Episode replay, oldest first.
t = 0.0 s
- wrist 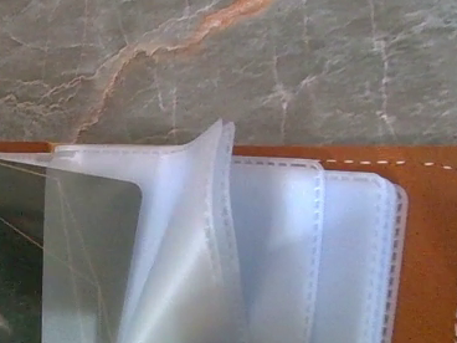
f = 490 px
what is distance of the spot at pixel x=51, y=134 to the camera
About 0.134 m from the camera.
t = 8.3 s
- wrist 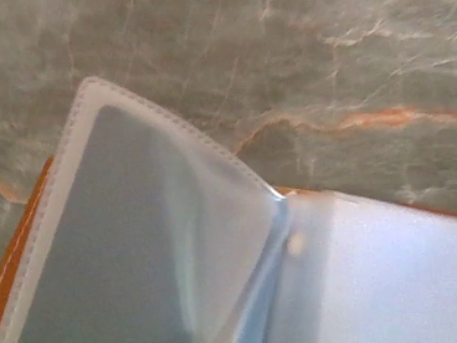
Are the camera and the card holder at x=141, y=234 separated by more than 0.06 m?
Yes.
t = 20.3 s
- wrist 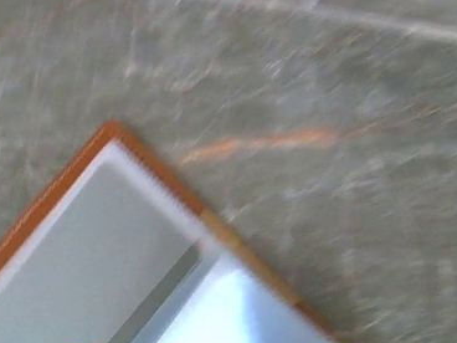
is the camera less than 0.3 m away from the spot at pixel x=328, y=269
Yes.
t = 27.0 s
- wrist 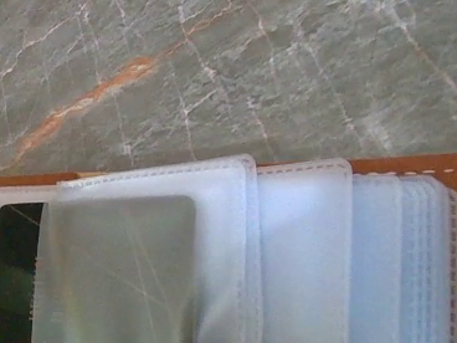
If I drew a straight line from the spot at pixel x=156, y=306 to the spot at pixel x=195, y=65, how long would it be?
~0.057 m
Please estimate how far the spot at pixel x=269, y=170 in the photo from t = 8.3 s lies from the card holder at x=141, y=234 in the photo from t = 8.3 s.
roughly 0.049 m
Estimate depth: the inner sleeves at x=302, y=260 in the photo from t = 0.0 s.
0.086 m from the camera.
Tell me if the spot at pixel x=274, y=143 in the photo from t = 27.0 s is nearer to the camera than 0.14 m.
Yes.
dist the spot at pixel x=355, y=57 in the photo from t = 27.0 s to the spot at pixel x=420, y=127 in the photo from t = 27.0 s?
About 0.020 m, straight-line.
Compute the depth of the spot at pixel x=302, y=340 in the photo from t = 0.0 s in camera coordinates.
Approximately 0.084 m.
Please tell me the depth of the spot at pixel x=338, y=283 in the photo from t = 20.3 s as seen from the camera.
I'd say 0.147 m.
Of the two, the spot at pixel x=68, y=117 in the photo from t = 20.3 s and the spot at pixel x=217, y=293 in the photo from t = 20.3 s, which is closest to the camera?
Should be the spot at pixel x=217, y=293 in the photo from t = 20.3 s.
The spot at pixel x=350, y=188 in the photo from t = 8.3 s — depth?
That's 0.138 m.
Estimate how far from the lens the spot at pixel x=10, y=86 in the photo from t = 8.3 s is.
Around 0.174 m.
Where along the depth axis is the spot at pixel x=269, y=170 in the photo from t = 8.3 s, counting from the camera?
Approximately 0.144 m.
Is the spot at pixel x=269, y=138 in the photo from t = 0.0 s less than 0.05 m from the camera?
No.
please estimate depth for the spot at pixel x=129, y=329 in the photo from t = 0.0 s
The camera is 0.098 m from the spot at pixel x=129, y=329 in the photo from t = 0.0 s.
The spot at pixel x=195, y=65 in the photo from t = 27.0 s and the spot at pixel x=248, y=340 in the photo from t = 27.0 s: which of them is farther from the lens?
The farther one is the spot at pixel x=195, y=65 in the photo from t = 27.0 s.
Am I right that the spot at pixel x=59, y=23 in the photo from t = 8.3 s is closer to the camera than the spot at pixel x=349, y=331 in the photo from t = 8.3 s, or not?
No.
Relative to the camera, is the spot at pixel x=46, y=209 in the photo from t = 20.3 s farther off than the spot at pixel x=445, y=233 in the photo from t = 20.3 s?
Yes.
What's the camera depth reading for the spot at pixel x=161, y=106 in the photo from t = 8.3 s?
About 0.160 m.
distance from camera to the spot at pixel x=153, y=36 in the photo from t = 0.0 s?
Maybe 0.124 m.
